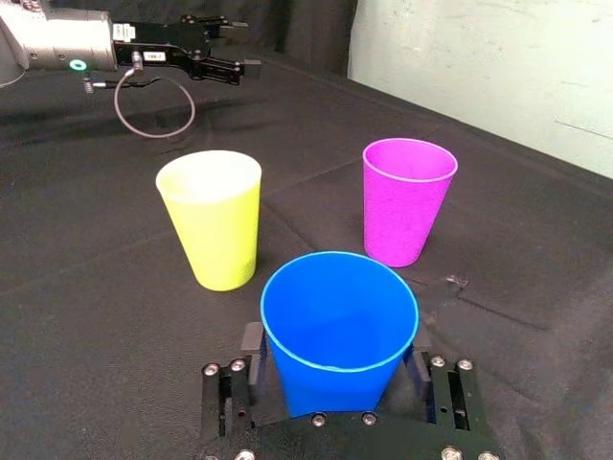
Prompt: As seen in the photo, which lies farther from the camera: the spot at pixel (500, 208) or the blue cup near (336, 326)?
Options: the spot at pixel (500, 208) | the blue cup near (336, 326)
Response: the spot at pixel (500, 208)

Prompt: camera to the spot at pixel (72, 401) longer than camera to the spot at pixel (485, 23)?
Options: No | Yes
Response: No

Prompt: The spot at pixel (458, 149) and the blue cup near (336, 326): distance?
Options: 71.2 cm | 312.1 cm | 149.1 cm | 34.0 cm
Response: 34.0 cm

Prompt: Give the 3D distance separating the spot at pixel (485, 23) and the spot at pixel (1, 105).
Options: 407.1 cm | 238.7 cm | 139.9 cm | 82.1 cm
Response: 82.1 cm

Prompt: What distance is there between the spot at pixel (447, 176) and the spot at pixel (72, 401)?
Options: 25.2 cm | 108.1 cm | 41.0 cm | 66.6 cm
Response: 25.2 cm

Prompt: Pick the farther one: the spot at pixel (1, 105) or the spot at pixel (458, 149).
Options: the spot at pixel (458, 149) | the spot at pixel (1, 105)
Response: the spot at pixel (1, 105)

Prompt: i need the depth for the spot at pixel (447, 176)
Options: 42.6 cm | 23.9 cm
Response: 23.9 cm

